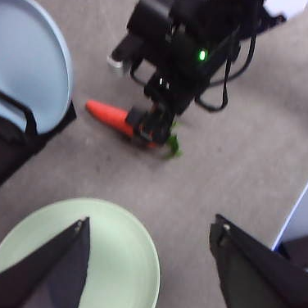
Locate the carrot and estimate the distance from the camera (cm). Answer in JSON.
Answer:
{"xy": [106, 114], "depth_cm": 57.5}

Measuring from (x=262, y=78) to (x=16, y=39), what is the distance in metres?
0.398

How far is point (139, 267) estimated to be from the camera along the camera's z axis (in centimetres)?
44.8

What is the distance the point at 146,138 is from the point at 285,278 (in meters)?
0.423

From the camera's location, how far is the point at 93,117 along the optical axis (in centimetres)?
59.8

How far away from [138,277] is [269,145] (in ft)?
0.904

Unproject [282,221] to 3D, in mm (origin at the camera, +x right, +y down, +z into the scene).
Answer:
(167, 88, 489)

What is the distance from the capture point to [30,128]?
0.535m

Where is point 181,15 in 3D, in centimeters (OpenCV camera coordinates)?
(2.8, -14.0, 37.6)

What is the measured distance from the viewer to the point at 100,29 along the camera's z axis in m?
0.726

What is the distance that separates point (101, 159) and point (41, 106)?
4.52 inches

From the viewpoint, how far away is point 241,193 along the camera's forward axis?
51.4 cm

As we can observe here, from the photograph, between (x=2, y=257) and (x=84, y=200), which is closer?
(x=2, y=257)

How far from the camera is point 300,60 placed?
0.664 m

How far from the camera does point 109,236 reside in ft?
1.561

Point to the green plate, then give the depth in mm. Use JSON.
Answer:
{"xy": [122, 267], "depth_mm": 453}

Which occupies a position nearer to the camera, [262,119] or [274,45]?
[262,119]

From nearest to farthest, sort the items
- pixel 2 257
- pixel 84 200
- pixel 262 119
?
pixel 2 257
pixel 84 200
pixel 262 119

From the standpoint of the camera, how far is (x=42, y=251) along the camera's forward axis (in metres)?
0.103
